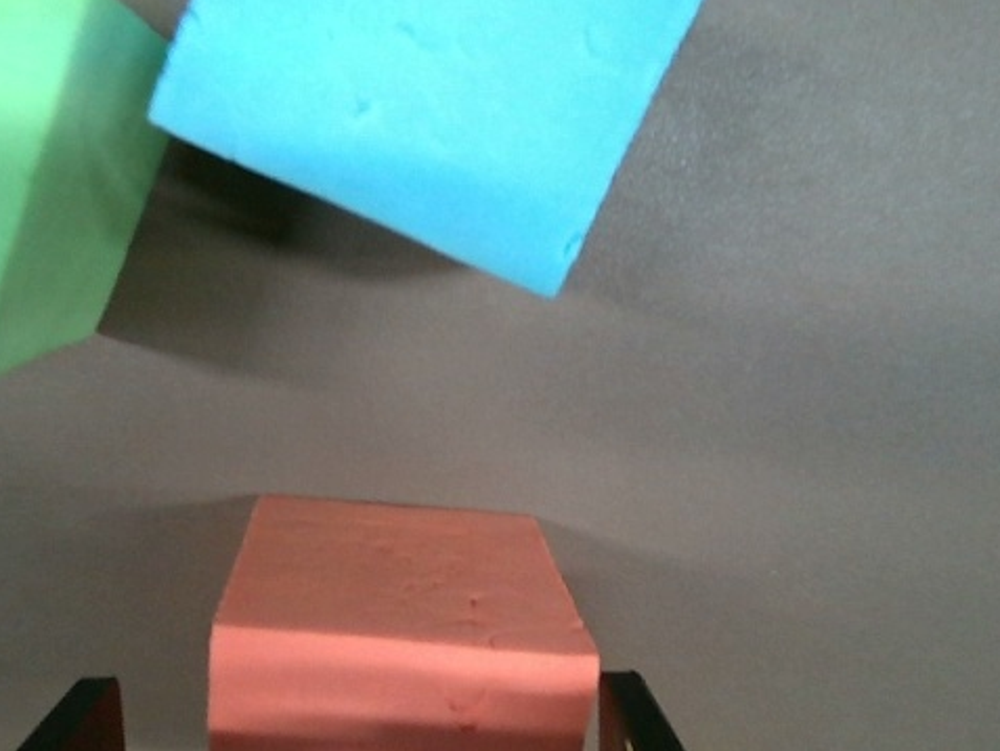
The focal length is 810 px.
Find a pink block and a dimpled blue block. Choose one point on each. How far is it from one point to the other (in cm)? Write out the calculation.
Pink block: at (403, 657), depth: about 12.6 cm
Dimpled blue block: at (441, 59), depth: about 10.6 cm
Difference in the image plane: about 8.5 cm
Depth difference = 12.6 - 10.6 = 2.0 cm
Distance = sqrt(difference in the image plane^2 + depth difference^2) = sqrt(8.5^2 + 2.0^2) = 8.7 cm
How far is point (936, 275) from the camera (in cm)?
17.3
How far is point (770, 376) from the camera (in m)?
0.178
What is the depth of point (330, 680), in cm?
12.6
